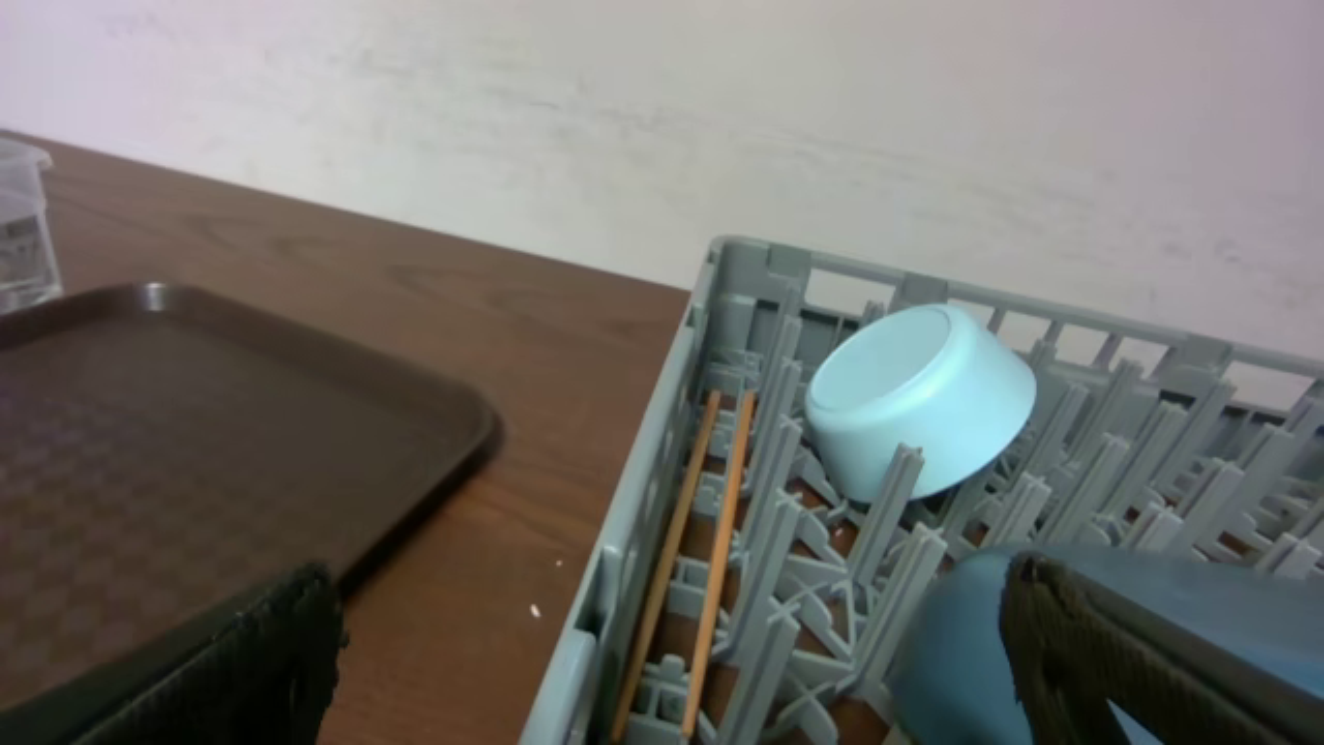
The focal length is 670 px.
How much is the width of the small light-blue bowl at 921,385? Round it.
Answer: 0.11 m.
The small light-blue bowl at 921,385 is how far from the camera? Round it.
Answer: 0.31 m.
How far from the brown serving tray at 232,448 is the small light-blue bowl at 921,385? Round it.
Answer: 0.35 m.
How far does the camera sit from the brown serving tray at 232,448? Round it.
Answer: 0.35 m.
